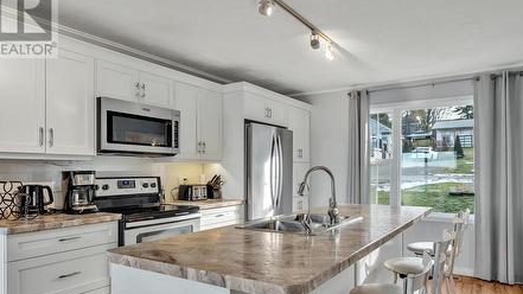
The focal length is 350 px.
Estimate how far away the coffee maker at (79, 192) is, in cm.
283.8
